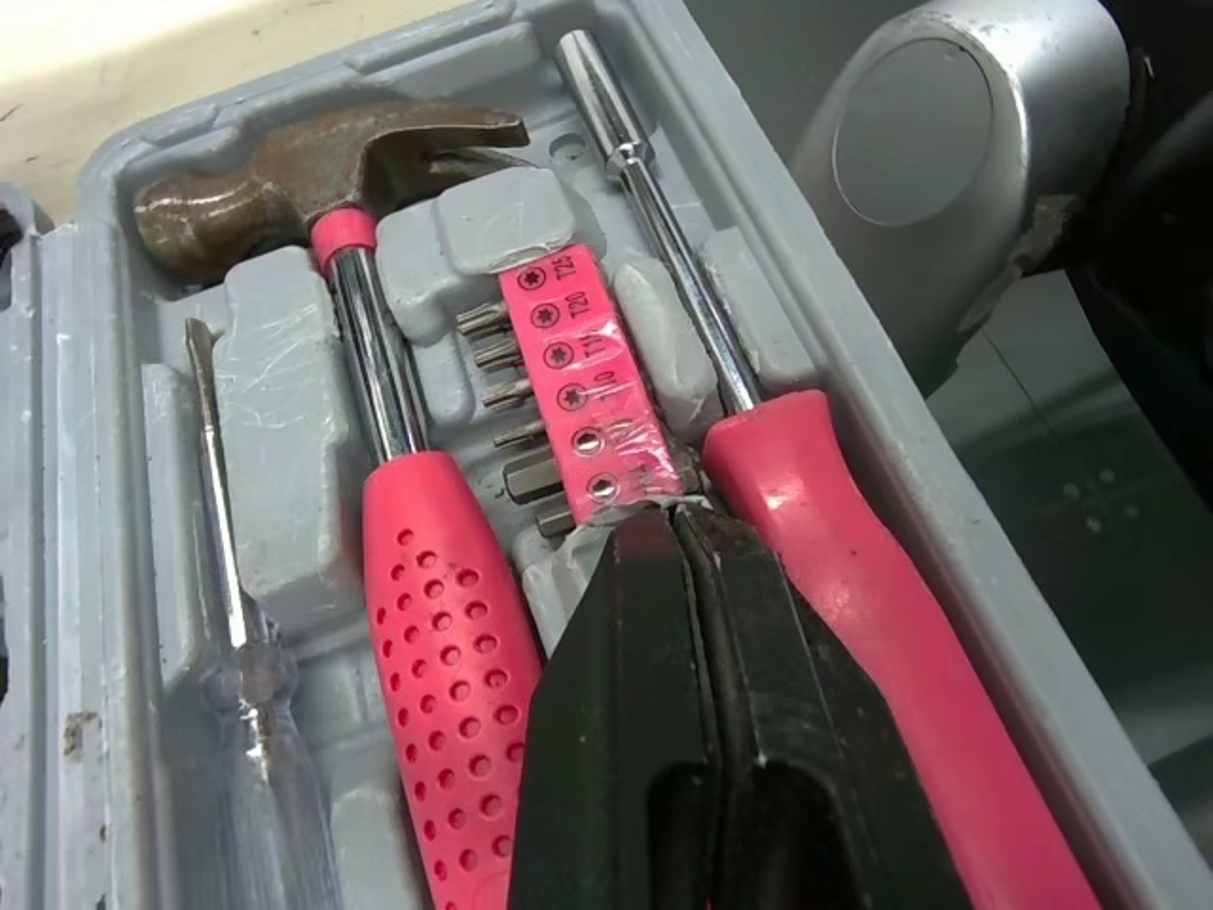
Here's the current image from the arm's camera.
> What's the distance between the pink screwdriver at pixel (853, 533) and the hammer at pixel (325, 181)? Reply in plain English.
Measured point to point, the pink screwdriver at pixel (853, 533) and the hammer at pixel (325, 181) are 4.1 in apart.
> Which one is deeper in the image, the pink bit holder at pixel (571, 370) or the hammer at pixel (325, 181)? Reply in plain English.
Depth comparison of the hammer at pixel (325, 181) and the pink bit holder at pixel (571, 370): the farther is the hammer.
> the pink bit holder at pixel (571, 370) how wide
Reply in plain English.
The pink bit holder at pixel (571, 370) is approximately 0.6 in in width.
